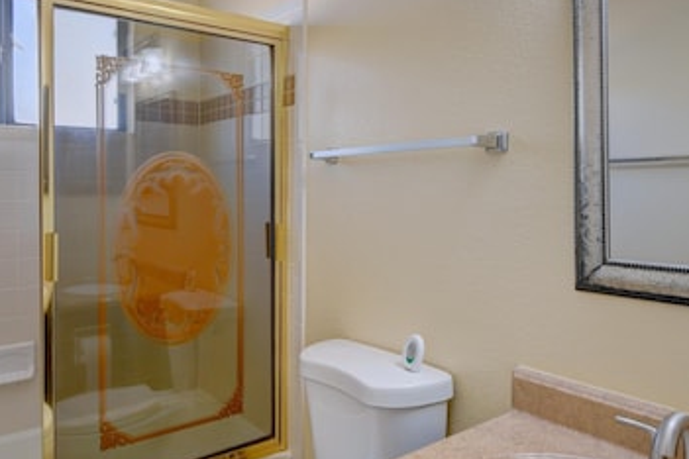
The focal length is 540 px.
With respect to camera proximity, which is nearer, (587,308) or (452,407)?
(587,308)

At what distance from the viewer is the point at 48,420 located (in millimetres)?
1635

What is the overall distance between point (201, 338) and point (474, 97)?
1229 millimetres

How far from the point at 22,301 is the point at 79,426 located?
0.69 meters

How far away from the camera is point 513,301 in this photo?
4.13 ft

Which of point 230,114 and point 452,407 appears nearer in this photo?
point 452,407

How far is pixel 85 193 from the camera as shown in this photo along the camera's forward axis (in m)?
1.62

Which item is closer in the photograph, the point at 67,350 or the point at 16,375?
the point at 67,350

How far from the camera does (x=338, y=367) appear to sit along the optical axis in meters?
1.43

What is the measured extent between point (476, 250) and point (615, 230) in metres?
0.33

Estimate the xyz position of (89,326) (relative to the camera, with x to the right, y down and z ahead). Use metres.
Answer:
(-0.79, 0.30, 1.69)

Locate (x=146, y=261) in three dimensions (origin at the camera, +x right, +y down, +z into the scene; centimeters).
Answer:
(-65, 10, 176)

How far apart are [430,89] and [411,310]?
60 centimetres

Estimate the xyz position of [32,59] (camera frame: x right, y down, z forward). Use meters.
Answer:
(-1.00, -0.55, 1.68)

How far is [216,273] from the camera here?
1907mm

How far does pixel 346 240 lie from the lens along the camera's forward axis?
1.73 m

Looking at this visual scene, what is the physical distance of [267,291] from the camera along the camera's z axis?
2.00m

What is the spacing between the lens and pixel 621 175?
1064 mm

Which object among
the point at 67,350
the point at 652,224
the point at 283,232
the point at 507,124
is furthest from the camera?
the point at 283,232

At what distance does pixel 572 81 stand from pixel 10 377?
7.12ft

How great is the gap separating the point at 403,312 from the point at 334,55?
2.77ft

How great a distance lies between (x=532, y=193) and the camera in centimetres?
120

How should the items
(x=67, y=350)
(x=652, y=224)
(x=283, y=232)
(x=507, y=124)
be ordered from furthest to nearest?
(x=283, y=232), (x=67, y=350), (x=507, y=124), (x=652, y=224)
